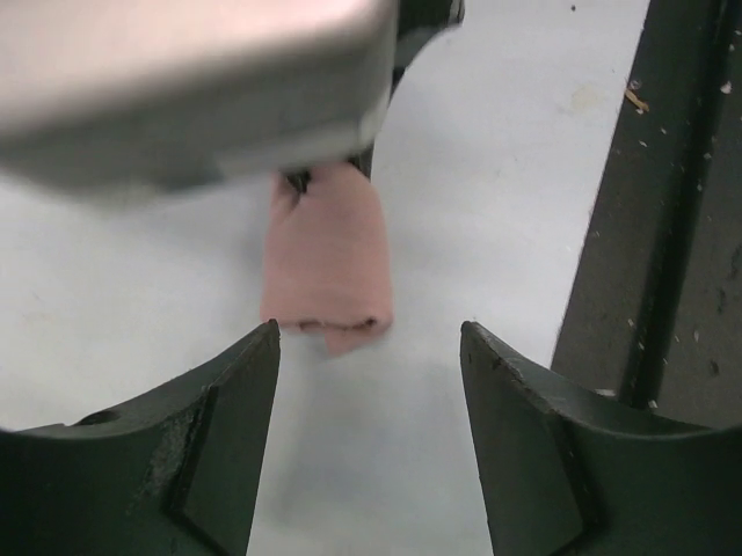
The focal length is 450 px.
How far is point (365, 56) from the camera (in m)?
0.037
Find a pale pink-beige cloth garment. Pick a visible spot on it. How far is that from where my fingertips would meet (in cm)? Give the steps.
Where the fingertips would meet: pixel (369, 335), depth ≈ 14.9 cm
Pale pink-beige cloth garment: pixel (326, 260), depth ≈ 17.1 cm
Ahead = object depth - fingertip depth = 17.1 - 14.9 = 2.2 cm
Right of the fingertips ≈ -1.6 cm
Down from the fingertips ≈ -2.6 cm
Total distance = √(ahead² + right² + down²) = √(2.2² + (-1.6)² + (-2.6)²) = 3.8 cm
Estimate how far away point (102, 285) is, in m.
0.237
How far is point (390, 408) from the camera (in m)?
0.184
